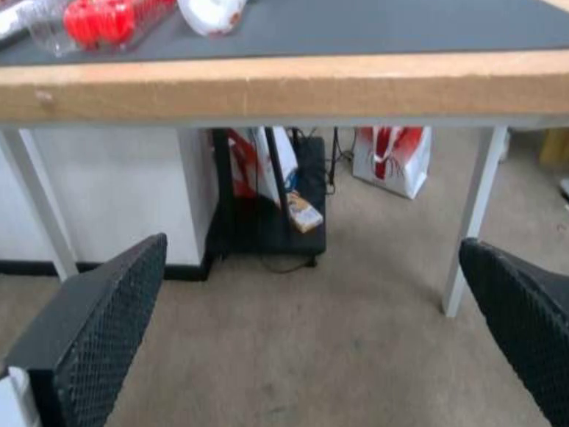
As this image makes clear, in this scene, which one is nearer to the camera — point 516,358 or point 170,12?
point 516,358

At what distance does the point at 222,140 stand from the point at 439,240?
2.722 feet

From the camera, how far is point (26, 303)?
1162mm

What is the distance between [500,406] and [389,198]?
77.0cm

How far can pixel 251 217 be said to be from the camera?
131.6 cm

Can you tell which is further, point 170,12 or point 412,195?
point 412,195

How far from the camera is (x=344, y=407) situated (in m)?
0.88

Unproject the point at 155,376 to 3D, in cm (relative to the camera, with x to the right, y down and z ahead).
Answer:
(-35.2, 33.5, 95.8)

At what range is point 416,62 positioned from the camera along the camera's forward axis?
0.25 m

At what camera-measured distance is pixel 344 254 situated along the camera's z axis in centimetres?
128.3

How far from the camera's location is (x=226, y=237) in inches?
48.97

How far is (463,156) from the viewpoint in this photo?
1.74m

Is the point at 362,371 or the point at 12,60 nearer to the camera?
the point at 12,60

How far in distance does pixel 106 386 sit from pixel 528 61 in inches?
10.97

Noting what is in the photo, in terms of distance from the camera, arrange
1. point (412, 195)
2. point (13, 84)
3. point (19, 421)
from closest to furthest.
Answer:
point (19, 421)
point (13, 84)
point (412, 195)

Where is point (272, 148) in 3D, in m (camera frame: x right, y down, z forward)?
(-0.037, -0.150, 1.126)

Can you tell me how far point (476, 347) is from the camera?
3.247ft

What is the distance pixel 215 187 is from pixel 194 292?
320 mm

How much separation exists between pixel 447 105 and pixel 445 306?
95.6cm

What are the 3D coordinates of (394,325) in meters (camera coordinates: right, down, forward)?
(0.328, 0.253, 1.056)

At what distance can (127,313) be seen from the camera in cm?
8.8

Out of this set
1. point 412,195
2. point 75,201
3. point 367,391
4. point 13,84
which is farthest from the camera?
point 412,195

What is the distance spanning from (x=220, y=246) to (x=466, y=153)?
50.35 inches
